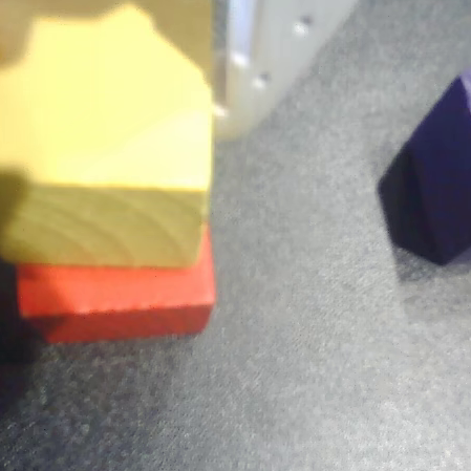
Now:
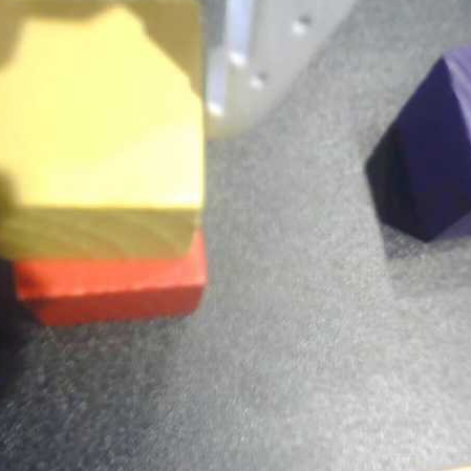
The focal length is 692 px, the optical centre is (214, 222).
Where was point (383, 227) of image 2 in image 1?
[396, 249]
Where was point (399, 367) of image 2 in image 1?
[411, 394]
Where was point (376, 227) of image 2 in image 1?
[388, 249]
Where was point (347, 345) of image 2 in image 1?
[358, 371]
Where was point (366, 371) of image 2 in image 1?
[377, 398]
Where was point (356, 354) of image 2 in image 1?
[367, 380]
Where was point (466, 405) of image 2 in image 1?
out of view
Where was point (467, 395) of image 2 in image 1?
out of view
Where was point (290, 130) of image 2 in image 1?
[301, 149]
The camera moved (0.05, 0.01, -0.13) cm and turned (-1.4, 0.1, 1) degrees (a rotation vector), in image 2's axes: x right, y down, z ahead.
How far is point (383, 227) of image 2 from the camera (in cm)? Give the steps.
Match in image 1: (396, 249)
Lens distortion: small
Without the rotation = (396, 249) rotated by (1.4, -0.1, -1) degrees = (395, 229)
Disparity in x = 395 − 383 = 12 px
Pixels from centre = 395 − 214 = 181 px
Depth = (focal length × move right − pixels from centre × move ahead) ÷ disparity = (692 × 0.05 − 181 × (-0.13)) ÷ 12 = (34.6 − (-23.53)) ÷ 12 = 58.13 ÷ 12 = 4.8 cm
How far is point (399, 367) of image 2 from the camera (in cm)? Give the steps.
Match in image 1: (411, 394)
Lens distortion: small
Without the rotation = (411, 394) rotated by (1.4, -0.1, -1) degrees = (411, 373)
Disparity in x = 411 − 399 = 12 px
Pixels from centre = 411 − 214 = 197 px
Depth = (focal length × move right − pixels from centre × move ahead) ÷ disparity = (692 × 0.05 − 197 × (-0.13)) ÷ 12 = (34.6 − (-25.61)) ÷ 12 = 60.21 ÷ 12 = 5.0 cm
